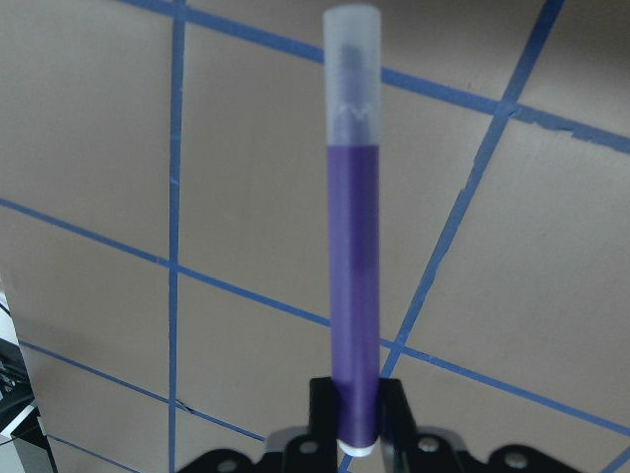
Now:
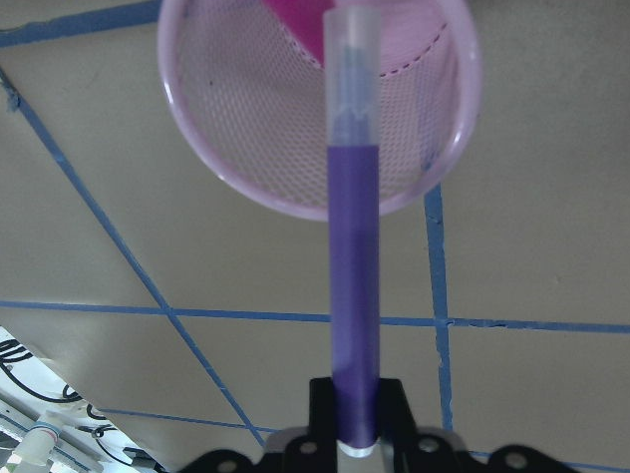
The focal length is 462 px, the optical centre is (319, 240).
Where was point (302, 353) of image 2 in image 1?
[310, 134]
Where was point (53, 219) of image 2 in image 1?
out of view
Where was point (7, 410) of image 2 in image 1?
out of view
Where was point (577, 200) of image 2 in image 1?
out of view
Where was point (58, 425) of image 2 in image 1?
out of view
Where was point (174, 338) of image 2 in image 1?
[159, 71]
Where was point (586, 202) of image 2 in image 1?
out of view
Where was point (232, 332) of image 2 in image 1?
[241, 76]
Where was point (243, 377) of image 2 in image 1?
[212, 166]
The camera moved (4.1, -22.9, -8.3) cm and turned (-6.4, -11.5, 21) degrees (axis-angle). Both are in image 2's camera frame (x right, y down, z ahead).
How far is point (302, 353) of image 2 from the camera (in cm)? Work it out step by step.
Match in image 1: (310, 134)
Lens distortion: small
Without the rotation = (310, 134) rotated by (6.4, 11.5, -21) degrees = (354, 72)
Parallax in y = 72 - 353 = -281 px
Pixels from centre = 72 - 240 = -168 px
Depth = (focal length * move down - pixels from centre * move ahead) / parallax = (462 * (-22.9) - (-168) * (-8.3)) / (-281) = (-10579.8 - 1394.4) / (-281) = -11974.2 / (-281) = 42.6 cm
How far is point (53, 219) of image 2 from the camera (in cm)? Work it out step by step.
Match in image 1: out of view, so can't triangulate
Estimated depth ~ 35.8 cm
